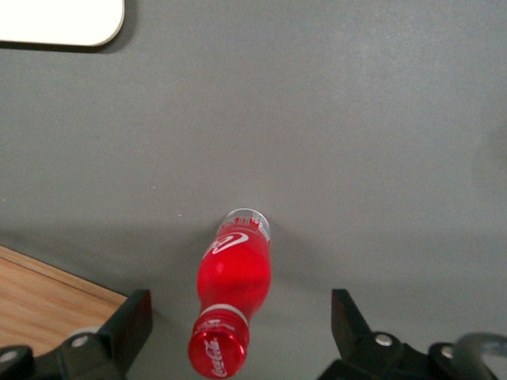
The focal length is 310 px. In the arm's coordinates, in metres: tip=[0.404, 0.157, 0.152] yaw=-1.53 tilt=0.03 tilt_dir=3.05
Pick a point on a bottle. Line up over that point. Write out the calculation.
Bottle: at (234, 269)
Where the gripper would land: (242, 263)
Offset right in the picture ≈ -0.005 m
Offset up in the picture ≈ -0.003 m
Picture right, in the arm's axes = (cos(yaw), sin(yaw)) = (cos(-1.53), sin(-1.53)) = (0.041, -0.999)
Picture up, in the arm's axes = (-sin(yaw), cos(yaw)) = (0.999, 0.041)
Move = offset right · picture right + offset up · picture up = -0.005 · (0.041, -0.999) + (-0.003) · (0.999, 0.041) = (-0.003, 0.005) m
Goal = tip + move = (0.404, 0.157) + (-0.003, 0.005) = (0.401, 0.162) m
Length of the move = √((-0.003)² + 0.005²) = 0.006 m
Already lined up (within 0.02 m)? 0.006 < 0.02, so yes
